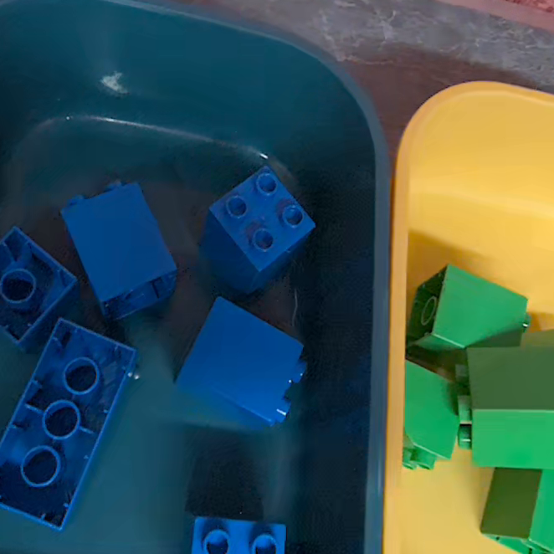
how wide the blue brick near 49,444 is? Tell me briefly. -> Around 3.3 centimetres, I'd say.
what is distance of the green lego near 546,514 to the camera
Tell me briefly. -> 22.0 centimetres.
